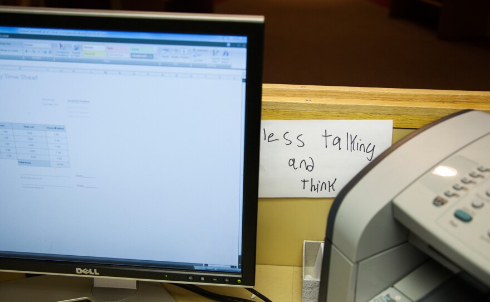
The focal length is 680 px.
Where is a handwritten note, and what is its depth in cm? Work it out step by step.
Pixel: (317, 154)
Opposite edges: (260, 170), (391, 133)
Size in the image = √((391 − 260)² + (170 − 133)²) = 136 px
Real size ≈ 20.5 cm
Distance from the camera = focal length × real size / size in the image = 680 × 20.5 / 136 = 102.5 cm
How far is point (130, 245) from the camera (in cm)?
95.5
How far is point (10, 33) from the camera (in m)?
0.860
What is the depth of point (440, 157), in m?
0.834
